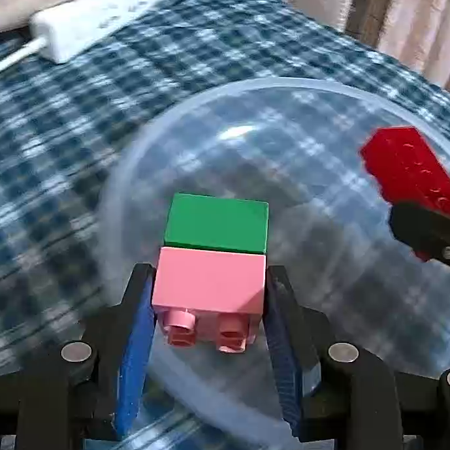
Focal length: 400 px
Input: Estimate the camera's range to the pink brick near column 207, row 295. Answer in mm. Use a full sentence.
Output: The pink brick near column 207, row 295 sits 107 mm from the camera.
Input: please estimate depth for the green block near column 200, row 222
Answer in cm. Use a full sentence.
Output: The estimated depth of the green block near column 200, row 222 from the camera is 12.3 cm.
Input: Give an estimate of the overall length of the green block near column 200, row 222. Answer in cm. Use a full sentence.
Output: From one end to the other, the green block near column 200, row 222 is roughly 3.0 cm.
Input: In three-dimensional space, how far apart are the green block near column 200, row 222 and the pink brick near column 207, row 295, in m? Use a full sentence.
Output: The distance of the green block near column 200, row 222 from the pink brick near column 207, row 295 is about 0.024 m.
